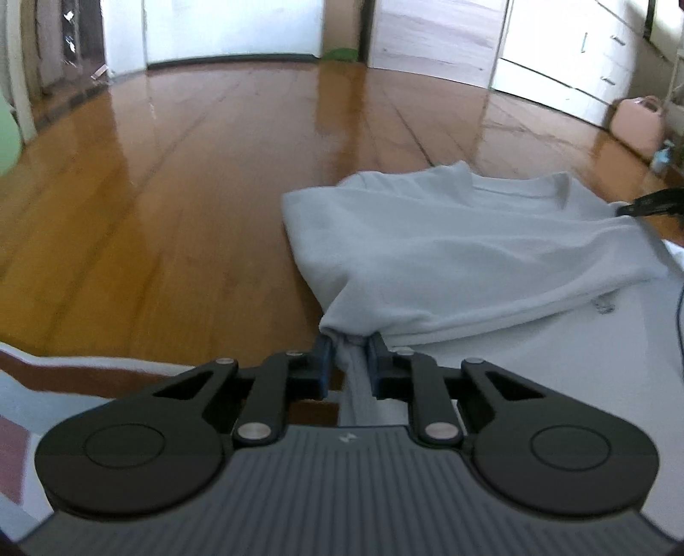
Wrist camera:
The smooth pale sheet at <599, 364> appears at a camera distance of 6.5 inches.
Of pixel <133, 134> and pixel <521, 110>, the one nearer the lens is pixel <133, 134>.
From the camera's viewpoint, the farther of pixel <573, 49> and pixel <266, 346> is pixel <573, 49>.
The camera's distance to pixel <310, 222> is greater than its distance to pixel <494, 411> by 6.2 inches.
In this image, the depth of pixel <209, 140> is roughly 14.4 inches.
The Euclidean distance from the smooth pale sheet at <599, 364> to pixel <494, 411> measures 6.9 inches.
